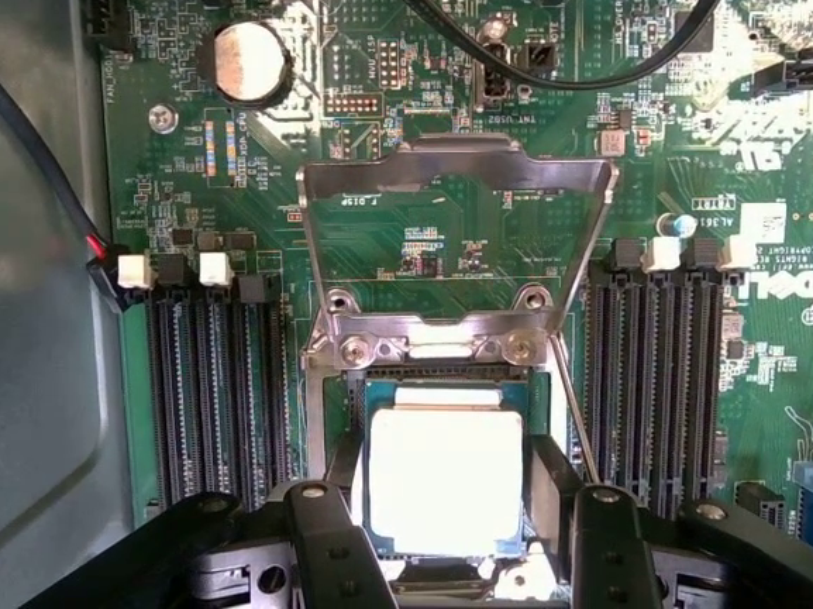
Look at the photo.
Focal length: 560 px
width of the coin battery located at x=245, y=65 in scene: 2 cm
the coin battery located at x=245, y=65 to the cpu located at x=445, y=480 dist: 12 cm
